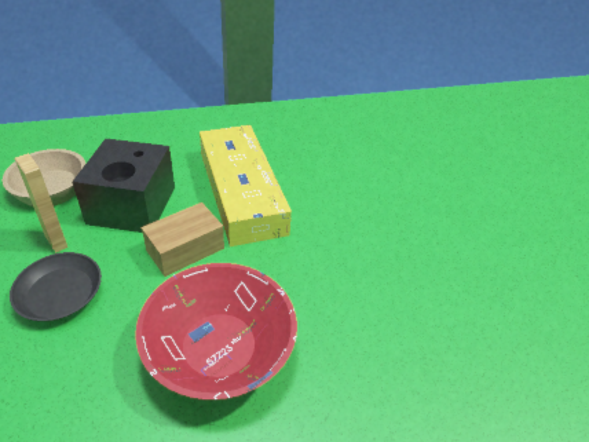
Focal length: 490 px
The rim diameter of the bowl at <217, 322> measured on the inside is 10.5 cm.
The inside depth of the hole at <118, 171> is 1.8 cm.
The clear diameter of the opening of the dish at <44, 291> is 6.8 cm.
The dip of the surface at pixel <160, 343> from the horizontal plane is 46°.
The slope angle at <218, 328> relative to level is 0°.
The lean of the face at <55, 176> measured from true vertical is 89°.
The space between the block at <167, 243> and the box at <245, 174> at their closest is 0.5 cm.
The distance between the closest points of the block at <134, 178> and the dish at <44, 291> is 4.7 cm.
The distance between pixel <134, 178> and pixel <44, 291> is 12.1 cm.
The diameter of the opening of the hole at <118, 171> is 3.1 cm.
